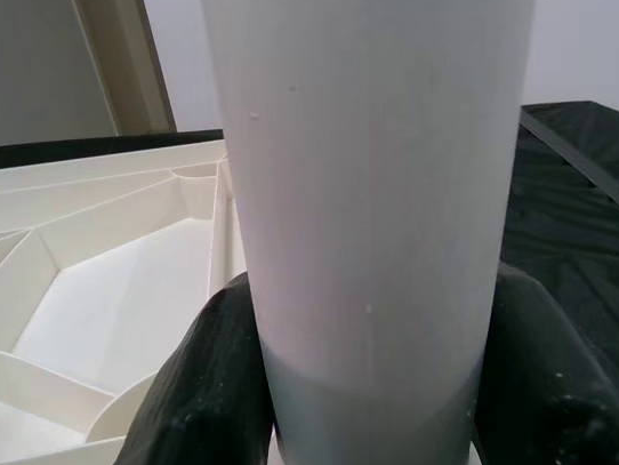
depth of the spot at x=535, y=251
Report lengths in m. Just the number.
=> 0.257
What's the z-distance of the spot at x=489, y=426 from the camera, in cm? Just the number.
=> 6.6
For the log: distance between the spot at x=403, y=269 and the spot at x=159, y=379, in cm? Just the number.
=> 3.6
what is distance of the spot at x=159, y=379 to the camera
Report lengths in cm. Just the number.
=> 6.3
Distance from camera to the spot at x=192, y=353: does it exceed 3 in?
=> No
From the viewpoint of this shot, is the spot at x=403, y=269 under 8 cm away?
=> Yes
